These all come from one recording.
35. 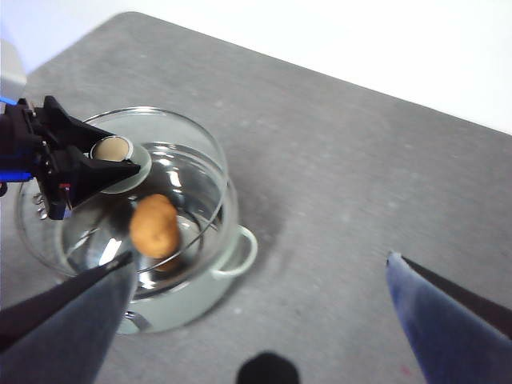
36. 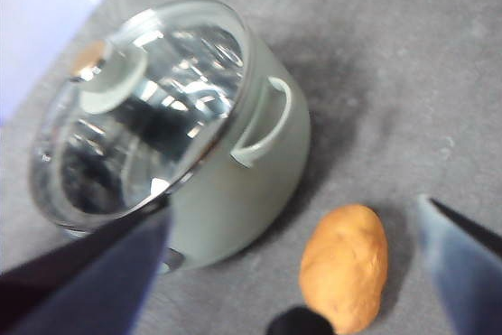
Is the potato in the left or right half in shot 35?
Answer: Left
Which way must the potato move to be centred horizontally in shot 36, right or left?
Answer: Left
